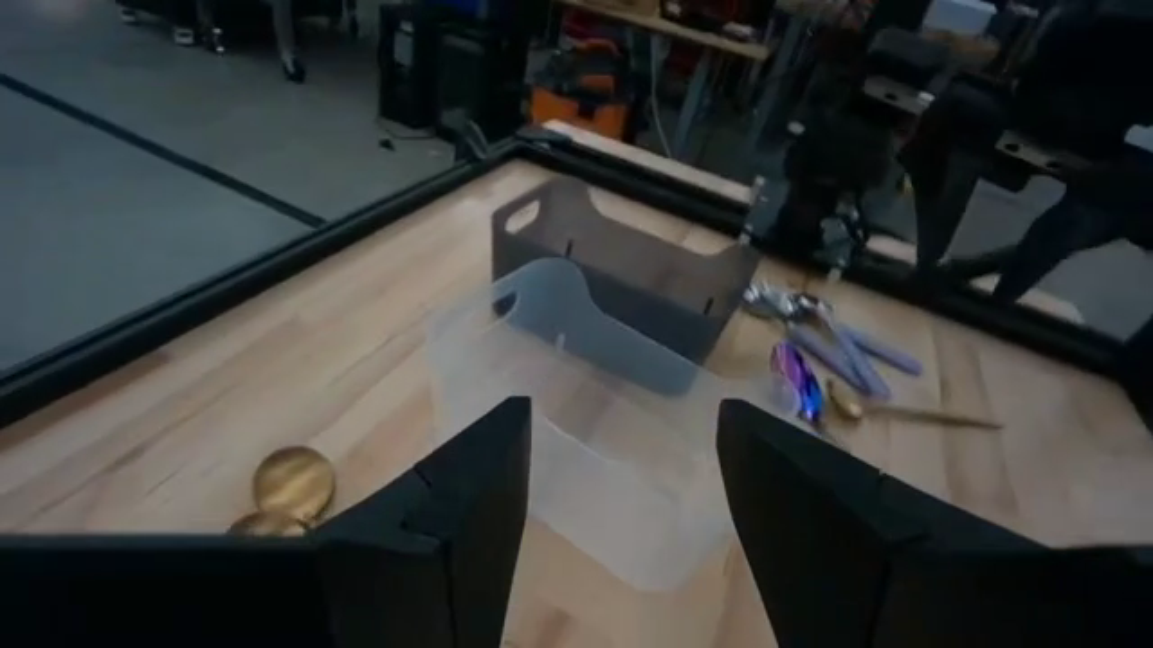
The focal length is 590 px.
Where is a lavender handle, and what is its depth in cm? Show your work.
Location: (838, 366)
Opposite edges: (790, 325), (861, 380)
Span in pixels = √((861 − 790)² + (380 − 325)²) = 90 px
Physical span ≈ 7.9 cm
Distance from the camera = focal length × physical span ÷ span in pixels = 590 × 7.9 ÷ 90 = 51.8 cm
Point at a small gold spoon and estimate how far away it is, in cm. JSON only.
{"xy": [854, 411], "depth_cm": 45.9}
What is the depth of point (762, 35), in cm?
281.0
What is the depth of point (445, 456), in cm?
7.9
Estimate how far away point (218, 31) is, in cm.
330.9
